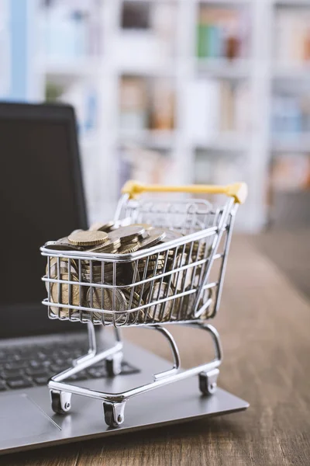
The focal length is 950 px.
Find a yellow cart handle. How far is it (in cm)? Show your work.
Location: (193, 189)
Edge pixels: (122, 189), (246, 192)
Apparent size = √((246 − 122)² + (192 − 189)²) = 124 px
Real size ≈ 7.4 cm
Distance = focal length × real size ÷ apparent size = 950 × 7.4 ÷ 124 = 56.7 cm
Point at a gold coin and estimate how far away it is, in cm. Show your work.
Location: (65, 295)
Edge pixels: (60, 317), (68, 274)
Apparent size = √((68 − 60)² + (317 − 274)²) = 44 px
Real size ≈ 2.2 cm
Distance = focal length × real size ÷ apparent size = 950 × 2.2 ÷ 44 = 47.5 cm
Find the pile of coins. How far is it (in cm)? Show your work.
Location: (124, 276)
Edge pixels: (46, 276), (201, 272)
Apparent size = √((201 − 46)² + (276 − 272)²) = 155 px
Real size ≈ 7.9 cm
Distance = focal length × real size ÷ apparent size = 950 × 7.9 ÷ 155 = 48.4 cm
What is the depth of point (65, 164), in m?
0.70
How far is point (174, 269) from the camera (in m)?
0.50
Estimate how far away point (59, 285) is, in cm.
48.5
